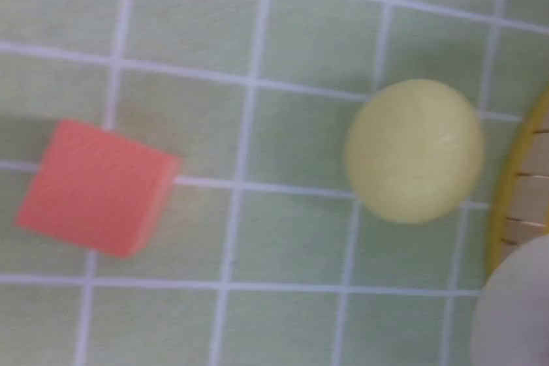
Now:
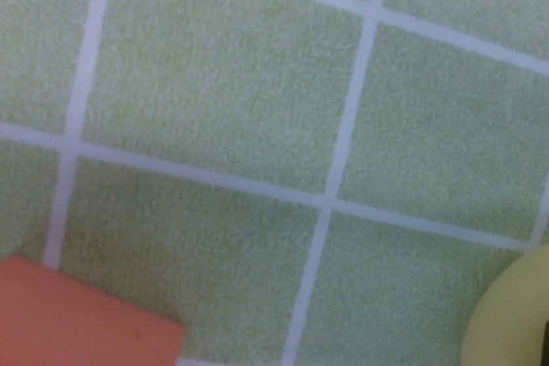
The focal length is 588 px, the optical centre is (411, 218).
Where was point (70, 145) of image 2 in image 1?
[120, 59]
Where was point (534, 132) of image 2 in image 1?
[357, 32]
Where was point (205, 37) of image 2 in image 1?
[178, 0]
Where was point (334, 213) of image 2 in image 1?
[256, 84]
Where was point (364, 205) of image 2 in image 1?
[272, 78]
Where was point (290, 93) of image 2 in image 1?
[224, 23]
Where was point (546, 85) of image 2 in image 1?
[359, 6]
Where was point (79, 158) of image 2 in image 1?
[125, 65]
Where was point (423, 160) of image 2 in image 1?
[299, 52]
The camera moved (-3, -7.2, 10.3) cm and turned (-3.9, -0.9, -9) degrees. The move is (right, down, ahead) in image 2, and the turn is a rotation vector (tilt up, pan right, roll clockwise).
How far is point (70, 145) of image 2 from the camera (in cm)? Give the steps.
In image 1: (120, 59)
Lens distortion: small
Corrected for the turn = (120, 59) rotated by (3.9, 0.9, 9) degrees = (157, -27)
Disparity in y = -27 - 145 = -172 px
Pixels from centre = -27 - 218 = -245 px
Depth = (focal length × move down - pixels from centre × move ahead) / disparity = (588 × (-7.2) - (-245) × 10.3) / (-172) = (-4233.6 - (-2523.5)) / (-172) = -1710.1 / (-172) = 9.9 cm
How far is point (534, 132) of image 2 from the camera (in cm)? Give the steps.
In image 1: (357, 32)
Lens distortion: small
Corrected for the turn = (357, 32) rotated by (3.9, 0.9, 9) degrees = (399, -18)
Disparity in y = -18 - 132 = -150 px
Pixels from centre = -18 - 218 = -236 px
Depth = (focal length × move down - pixels from centre × move ahead) / disparity = (588 × (-7.2) - (-236) × 10.3) / (-150) = (-4233.6 - (-2430.8)) / (-150) = -1802.8 / (-150) = 12.0 cm
